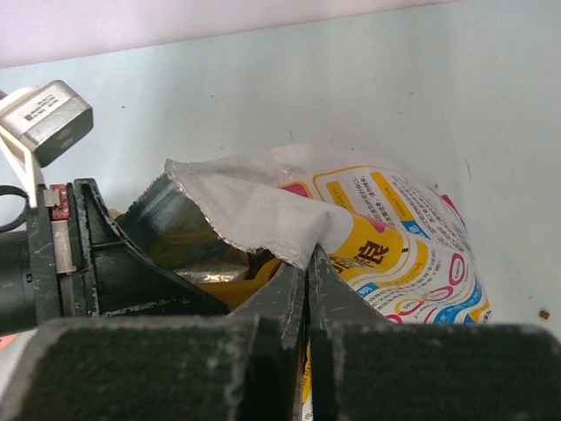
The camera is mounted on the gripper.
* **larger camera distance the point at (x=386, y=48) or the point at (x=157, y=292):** the point at (x=386, y=48)
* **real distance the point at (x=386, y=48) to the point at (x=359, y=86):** 8.3 centimetres
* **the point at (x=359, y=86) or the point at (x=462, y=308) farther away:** the point at (x=359, y=86)
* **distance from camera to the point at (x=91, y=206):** 22.1 centimetres
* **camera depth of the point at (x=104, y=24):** 68.8 centimetres
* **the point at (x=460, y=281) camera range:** 19.8 centimetres
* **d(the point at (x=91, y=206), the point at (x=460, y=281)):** 21.0 centimetres
